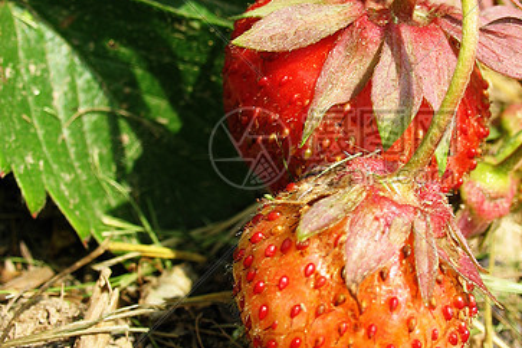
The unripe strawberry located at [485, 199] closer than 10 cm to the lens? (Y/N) N.
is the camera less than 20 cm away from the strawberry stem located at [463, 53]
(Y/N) Y.
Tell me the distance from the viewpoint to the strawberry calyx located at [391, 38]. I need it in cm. 15.9 cm.
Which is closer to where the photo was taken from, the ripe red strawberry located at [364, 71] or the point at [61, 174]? The ripe red strawberry located at [364, 71].
